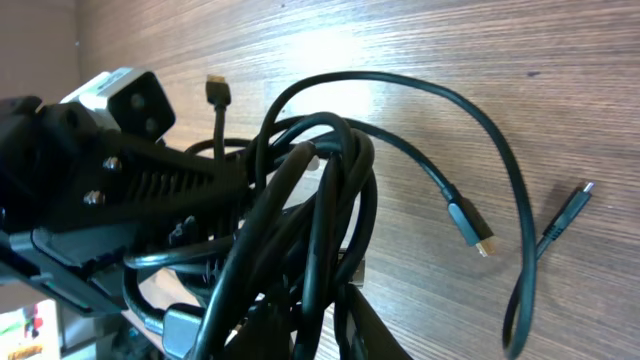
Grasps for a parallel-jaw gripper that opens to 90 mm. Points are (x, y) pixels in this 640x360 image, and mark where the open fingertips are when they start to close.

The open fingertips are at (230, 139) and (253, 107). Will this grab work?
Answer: Yes

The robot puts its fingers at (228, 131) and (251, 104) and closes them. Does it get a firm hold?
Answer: Yes

